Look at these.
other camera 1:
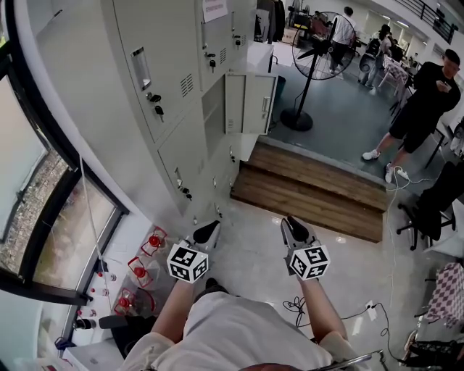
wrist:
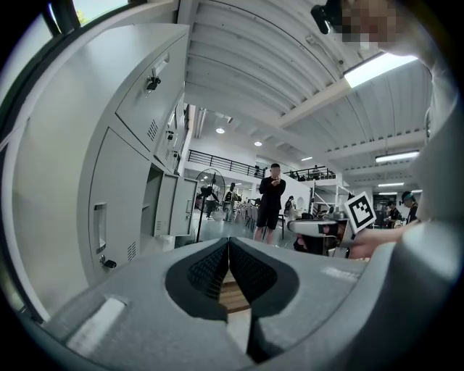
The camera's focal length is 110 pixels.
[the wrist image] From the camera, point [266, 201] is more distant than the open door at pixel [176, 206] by 1.34m.
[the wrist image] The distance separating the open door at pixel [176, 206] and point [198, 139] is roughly 6.19m.
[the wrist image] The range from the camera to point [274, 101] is 1.50m.
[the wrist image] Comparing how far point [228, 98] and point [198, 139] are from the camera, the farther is point [198, 139].
